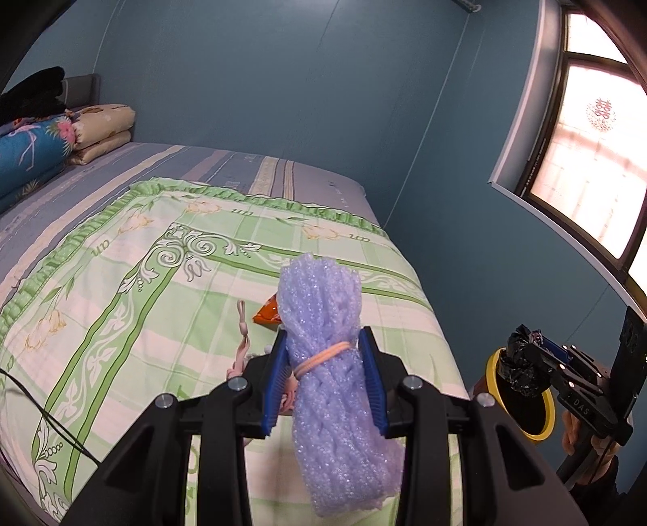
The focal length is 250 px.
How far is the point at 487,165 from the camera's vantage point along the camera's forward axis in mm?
848

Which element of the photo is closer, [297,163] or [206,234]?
[206,234]

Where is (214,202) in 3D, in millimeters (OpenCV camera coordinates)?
(-328, -219, 686)

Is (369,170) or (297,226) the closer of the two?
(297,226)

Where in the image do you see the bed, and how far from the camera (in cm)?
(121, 259), 40.4 cm

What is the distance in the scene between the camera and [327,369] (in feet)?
0.328

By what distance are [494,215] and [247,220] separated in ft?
2.989

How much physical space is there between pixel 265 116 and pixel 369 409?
1684 mm

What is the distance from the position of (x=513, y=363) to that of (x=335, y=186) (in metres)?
1.226

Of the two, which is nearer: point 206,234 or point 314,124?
point 206,234

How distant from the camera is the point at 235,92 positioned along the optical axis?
1205mm

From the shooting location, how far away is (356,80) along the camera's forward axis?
3.929 ft

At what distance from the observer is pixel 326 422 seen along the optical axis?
8.5 cm

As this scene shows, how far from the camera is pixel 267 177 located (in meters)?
1.129

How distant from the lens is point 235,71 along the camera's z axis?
1108 mm

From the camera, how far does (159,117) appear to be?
1208 millimetres

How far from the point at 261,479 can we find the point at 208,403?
0.249 m

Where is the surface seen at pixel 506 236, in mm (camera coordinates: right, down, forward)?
(683, -139, 725)
